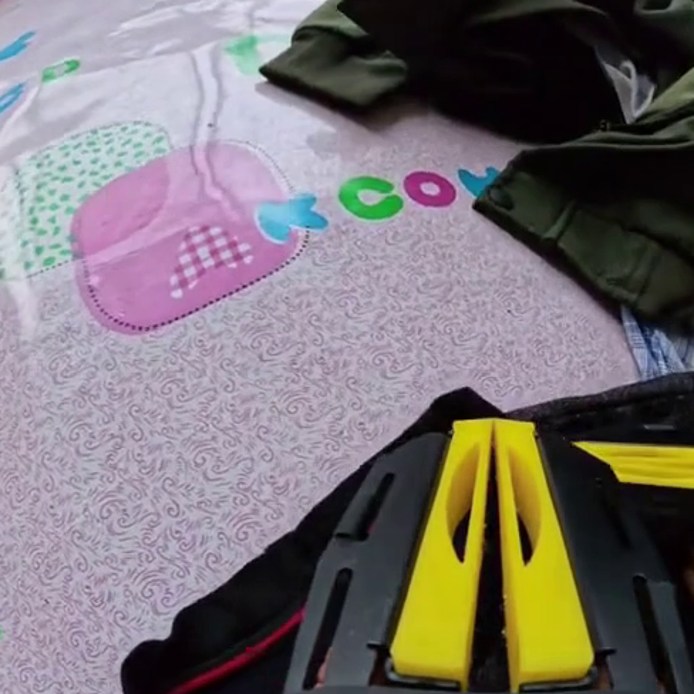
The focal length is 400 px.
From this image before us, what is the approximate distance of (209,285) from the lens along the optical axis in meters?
0.194

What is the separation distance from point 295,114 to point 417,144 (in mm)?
85

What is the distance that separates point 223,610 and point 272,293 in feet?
0.447

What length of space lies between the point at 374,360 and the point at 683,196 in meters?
0.216

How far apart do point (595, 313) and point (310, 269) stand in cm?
17.2

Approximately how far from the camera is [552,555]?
0.064 m

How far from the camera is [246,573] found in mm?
139

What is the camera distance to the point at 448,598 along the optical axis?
0.062 meters

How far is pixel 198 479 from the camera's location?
15.5cm

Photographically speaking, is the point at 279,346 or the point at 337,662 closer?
the point at 337,662

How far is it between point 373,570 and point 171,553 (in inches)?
4.27

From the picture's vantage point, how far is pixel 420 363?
7.40 inches

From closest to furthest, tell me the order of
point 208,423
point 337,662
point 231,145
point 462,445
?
1. point 337,662
2. point 462,445
3. point 208,423
4. point 231,145

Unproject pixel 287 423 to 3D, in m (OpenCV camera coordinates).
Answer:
(-0.026, 0.031, 0.170)

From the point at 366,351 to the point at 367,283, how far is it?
0.038 meters

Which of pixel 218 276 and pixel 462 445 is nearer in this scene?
pixel 462 445

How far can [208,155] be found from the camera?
0.231m

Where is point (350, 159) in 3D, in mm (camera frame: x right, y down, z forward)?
(-4, -116, 244)

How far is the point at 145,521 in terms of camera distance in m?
0.145

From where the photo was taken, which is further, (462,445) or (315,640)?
(462,445)

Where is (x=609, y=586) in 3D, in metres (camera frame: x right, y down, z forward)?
(0.047, 0.044, 0.053)

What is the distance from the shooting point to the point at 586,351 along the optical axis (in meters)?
0.205

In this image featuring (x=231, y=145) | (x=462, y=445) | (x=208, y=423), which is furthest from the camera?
(x=231, y=145)
